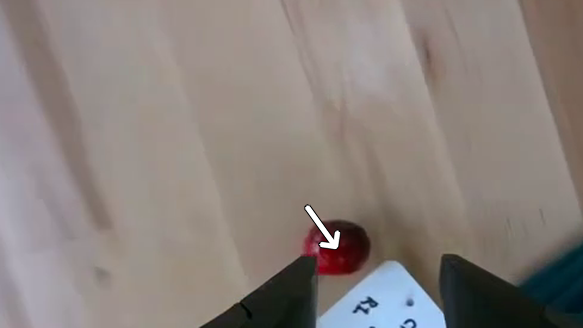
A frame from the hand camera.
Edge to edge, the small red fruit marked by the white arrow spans 2.4 cm.
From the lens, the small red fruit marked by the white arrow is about 13.3 cm away.
